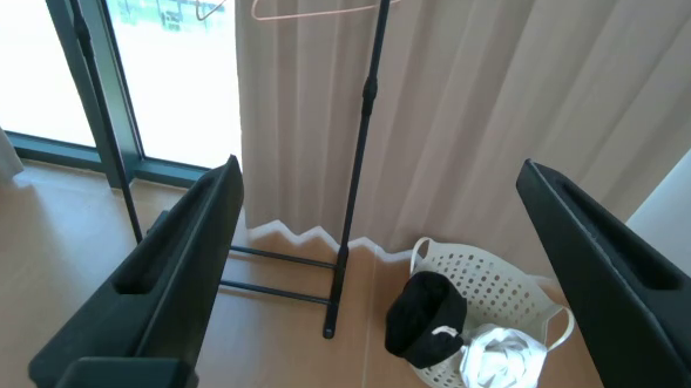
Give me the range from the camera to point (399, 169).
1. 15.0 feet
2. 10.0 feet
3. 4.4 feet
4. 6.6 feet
3. 4.4 feet
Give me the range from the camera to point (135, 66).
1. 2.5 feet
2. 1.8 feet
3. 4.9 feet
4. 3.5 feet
3. 4.9 feet
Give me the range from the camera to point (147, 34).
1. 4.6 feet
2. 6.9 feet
1. 4.6 feet
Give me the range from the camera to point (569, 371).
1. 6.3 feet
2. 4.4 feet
2. 4.4 feet
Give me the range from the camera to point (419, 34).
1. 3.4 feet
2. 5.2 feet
1. 3.4 feet
